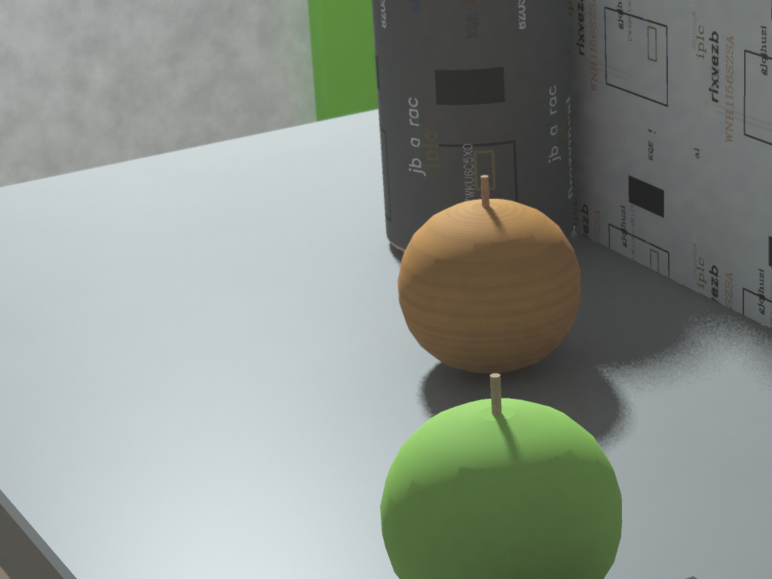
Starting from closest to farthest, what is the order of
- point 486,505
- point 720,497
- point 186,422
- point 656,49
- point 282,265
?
1. point 486,505
2. point 720,497
3. point 186,422
4. point 656,49
5. point 282,265

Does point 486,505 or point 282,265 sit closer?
point 486,505

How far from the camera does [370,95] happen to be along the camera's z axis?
12.079ft

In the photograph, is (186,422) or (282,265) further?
(282,265)

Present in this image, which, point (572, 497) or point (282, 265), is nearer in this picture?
point (572, 497)

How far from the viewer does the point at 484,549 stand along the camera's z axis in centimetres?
45.7

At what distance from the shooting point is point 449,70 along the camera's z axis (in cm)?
70.3

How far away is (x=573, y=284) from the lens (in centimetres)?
62.2

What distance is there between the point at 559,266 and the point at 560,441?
0.155 m

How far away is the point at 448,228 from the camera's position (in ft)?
2.030

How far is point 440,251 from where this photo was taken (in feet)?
2.016

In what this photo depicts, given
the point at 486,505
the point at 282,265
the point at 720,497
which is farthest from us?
the point at 282,265

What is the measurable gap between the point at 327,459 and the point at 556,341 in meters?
0.090

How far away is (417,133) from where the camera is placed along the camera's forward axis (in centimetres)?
71.8

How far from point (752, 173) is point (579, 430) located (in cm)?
20.0

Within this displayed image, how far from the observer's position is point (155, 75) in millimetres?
3471

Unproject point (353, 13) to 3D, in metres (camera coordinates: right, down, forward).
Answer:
(-0.061, -0.516, 3.613)

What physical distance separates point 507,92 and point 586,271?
0.242ft

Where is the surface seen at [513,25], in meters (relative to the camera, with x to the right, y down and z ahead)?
(0.046, -0.095, 0.698)

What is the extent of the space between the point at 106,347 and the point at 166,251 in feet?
0.325

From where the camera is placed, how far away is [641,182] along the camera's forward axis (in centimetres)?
71.2

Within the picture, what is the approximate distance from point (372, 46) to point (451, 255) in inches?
121.04

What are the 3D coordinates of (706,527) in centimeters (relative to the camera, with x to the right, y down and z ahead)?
(8.8, 6.5, 53.1)
